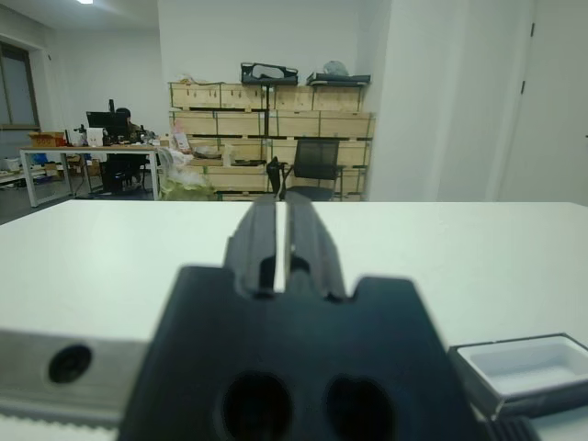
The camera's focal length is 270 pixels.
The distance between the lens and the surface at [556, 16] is 1.71m.
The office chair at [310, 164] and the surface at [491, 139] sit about 1.52m from each other.
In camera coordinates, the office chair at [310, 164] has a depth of 2.43m.
